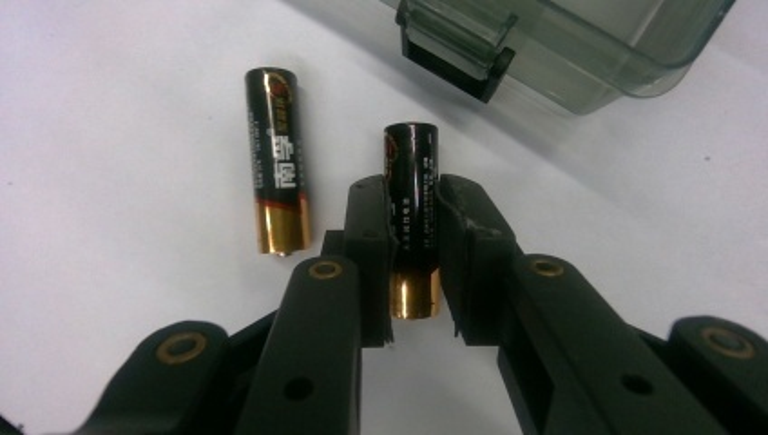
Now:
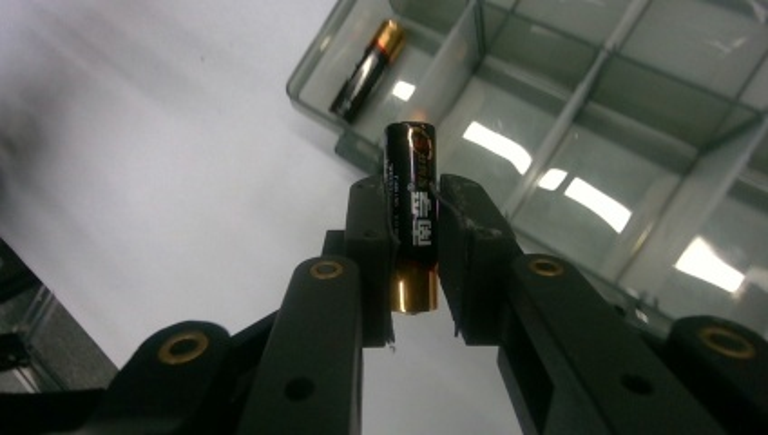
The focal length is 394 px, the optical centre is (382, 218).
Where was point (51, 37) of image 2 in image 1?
out of view
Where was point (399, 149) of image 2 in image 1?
moved
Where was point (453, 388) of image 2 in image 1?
[230, 184]
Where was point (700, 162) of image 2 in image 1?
out of view
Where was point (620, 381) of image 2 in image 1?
on the gripper
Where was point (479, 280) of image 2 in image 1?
on the gripper
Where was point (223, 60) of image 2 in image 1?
out of view
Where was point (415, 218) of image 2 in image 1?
moved
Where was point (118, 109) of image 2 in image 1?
out of view
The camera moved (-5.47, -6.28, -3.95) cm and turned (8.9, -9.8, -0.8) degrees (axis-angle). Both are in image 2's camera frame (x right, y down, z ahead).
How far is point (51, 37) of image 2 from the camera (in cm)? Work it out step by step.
Same point in image 1: out of view, so can't triangulate
Estimated depth ≈ 26.8 cm
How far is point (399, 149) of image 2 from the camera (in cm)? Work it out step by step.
Same point in image 1: it moved, so can't triangulate
Estimated depth ≈ 9.3 cm
